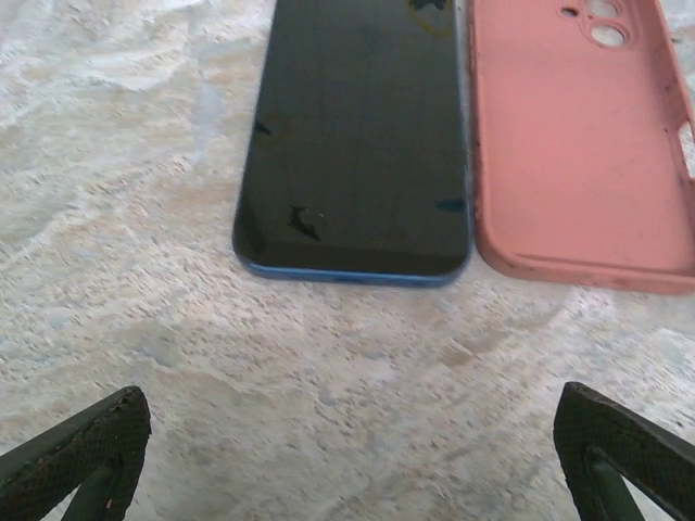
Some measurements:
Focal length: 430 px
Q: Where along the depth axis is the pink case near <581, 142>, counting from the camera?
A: About 14.8 cm
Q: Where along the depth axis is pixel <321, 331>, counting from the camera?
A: About 12.1 cm
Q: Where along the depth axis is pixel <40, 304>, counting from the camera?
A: About 12.2 cm
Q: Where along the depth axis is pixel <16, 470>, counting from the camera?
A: About 6.1 cm
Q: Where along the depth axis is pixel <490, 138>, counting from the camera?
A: About 14.6 cm
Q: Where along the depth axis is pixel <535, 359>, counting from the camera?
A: About 11.9 cm
